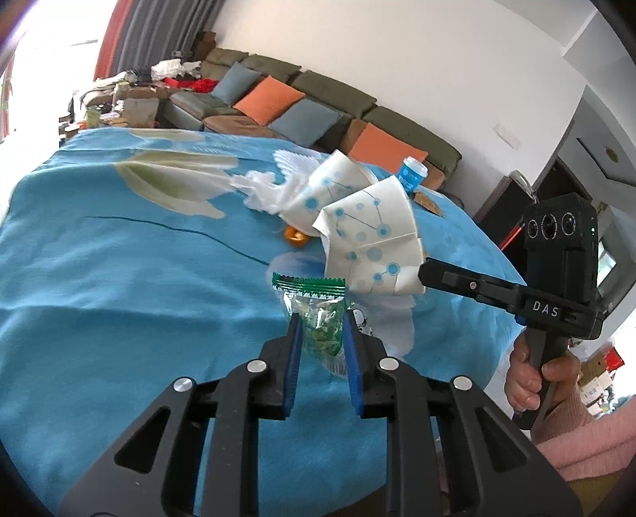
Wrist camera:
Operator: How far away from the viewer does the spot at x=188, y=310 sit? Report lengths in meters.
Robot: 0.134 metres
Operator: So how far away from us is the spot at x=177, y=426 in this picture? Report lengths in meters.
Robot: 0.043 metres
Operator: I want to know how far the spot at x=316, y=442 is from the camera. Report lengths in meters.
Robot: 0.113 metres
Operator: For my depth test, please say which of the spot at x=183, y=361 and the spot at x=147, y=404 is the farther object.
Robot: the spot at x=183, y=361
Operator: How far from the spot at x=302, y=293 is the spot at x=177, y=426? Report lengths in meters.
Robot: 0.100 metres
Operator: distance from the spot at x=198, y=62 to the spot at x=147, y=404? Report lengths in meters.
Robot: 3.352 metres
Operator: Report the point-to-point distance between the spot at x=316, y=442 and the spot at x=183, y=361. Report lengths in meters.
Robot: 0.090 metres
Operator: How do the spot at x=302, y=293 and the spot at x=198, y=62 compare, which is closer to the camera?
Robot: the spot at x=302, y=293
